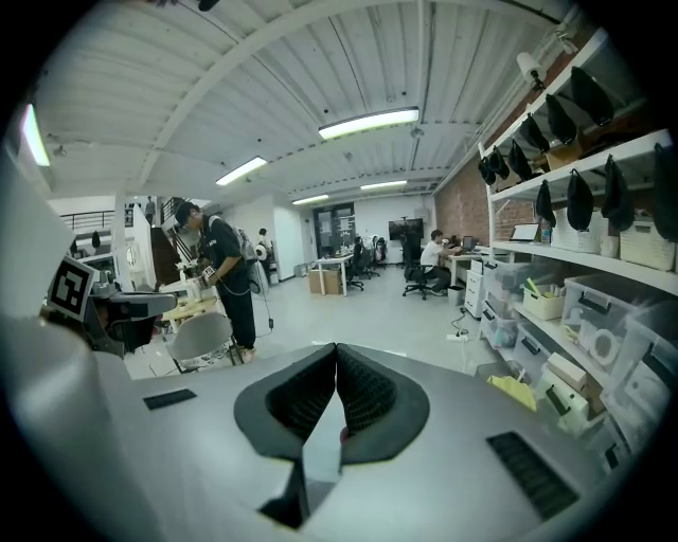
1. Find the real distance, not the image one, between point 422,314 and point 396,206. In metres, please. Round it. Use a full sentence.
A string stretched from point 422,314 to point 396,206 would measure 4.0m.
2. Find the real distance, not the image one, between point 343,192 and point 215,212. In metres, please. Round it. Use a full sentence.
A string stretched from point 343,192 to point 215,212 would measure 4.7m.
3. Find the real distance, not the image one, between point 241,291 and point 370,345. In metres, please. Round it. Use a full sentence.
A string stretched from point 241,291 to point 370,345 would measure 1.4m.
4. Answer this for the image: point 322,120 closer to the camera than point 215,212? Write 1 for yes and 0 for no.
1
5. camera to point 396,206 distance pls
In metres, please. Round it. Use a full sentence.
In this image, the depth of point 396,206 is roughly 4.9m.
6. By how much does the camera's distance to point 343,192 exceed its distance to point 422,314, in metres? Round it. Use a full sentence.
The depth offset of point 343,192 relative to point 422,314 is 2.8m.
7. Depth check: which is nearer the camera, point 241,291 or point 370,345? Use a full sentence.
When point 241,291 and point 370,345 are compared by distance to the camera, the closer is point 241,291.
